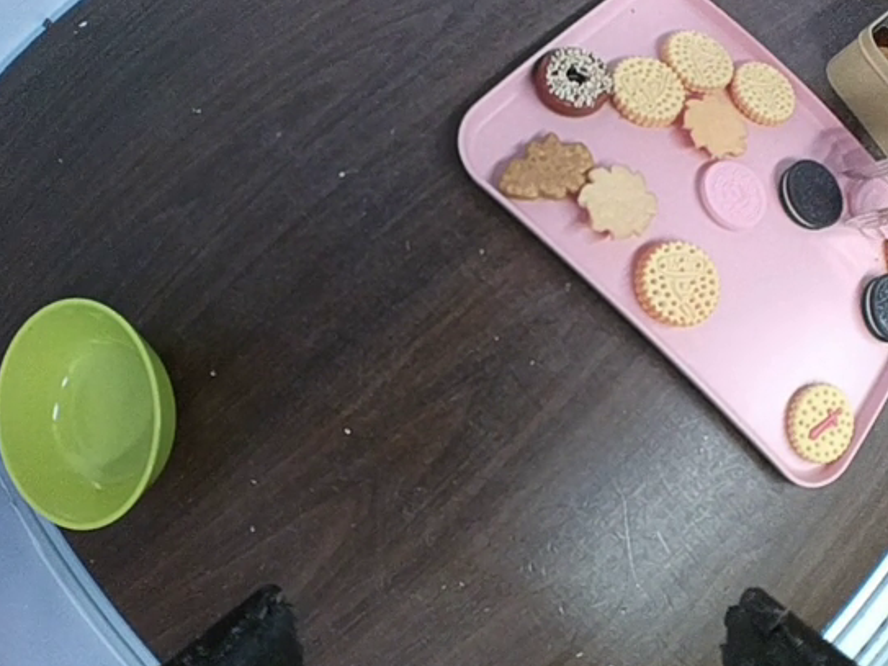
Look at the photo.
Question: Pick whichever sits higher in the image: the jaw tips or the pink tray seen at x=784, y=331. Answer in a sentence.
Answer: The pink tray seen at x=784, y=331 is higher in the image.

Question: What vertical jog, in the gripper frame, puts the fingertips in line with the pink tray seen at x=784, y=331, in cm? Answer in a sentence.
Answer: Move the gripper 3.3cm down.

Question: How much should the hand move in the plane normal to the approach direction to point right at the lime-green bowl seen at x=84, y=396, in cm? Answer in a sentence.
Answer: Shift 24.0cm to the left and 4.3cm down.

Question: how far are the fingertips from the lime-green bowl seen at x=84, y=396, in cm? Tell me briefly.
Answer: 28.4cm.

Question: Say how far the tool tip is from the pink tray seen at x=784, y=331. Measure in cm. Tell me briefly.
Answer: 27.4cm from the fingertips.

